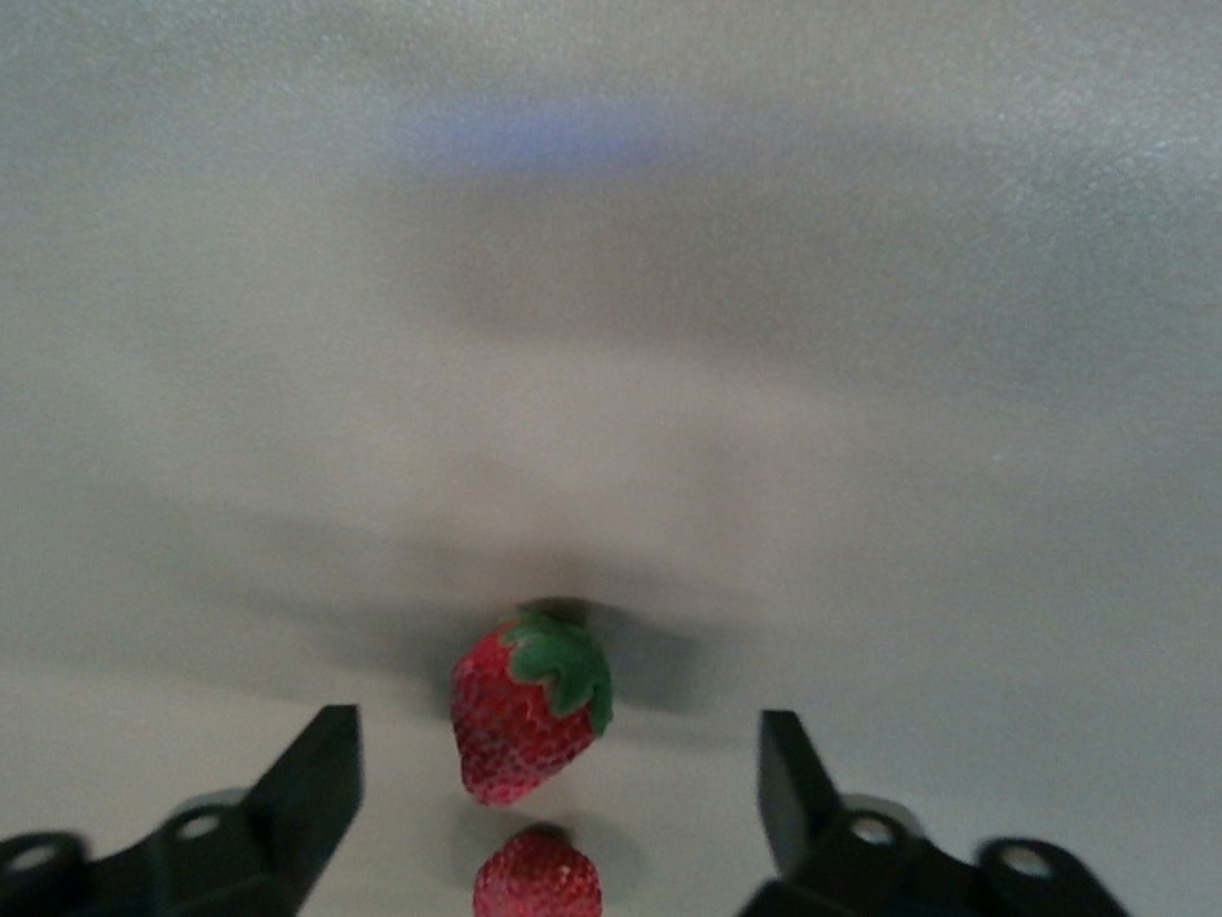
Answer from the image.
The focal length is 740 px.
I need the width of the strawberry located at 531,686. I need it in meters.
0.034
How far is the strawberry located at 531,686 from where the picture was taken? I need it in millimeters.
139
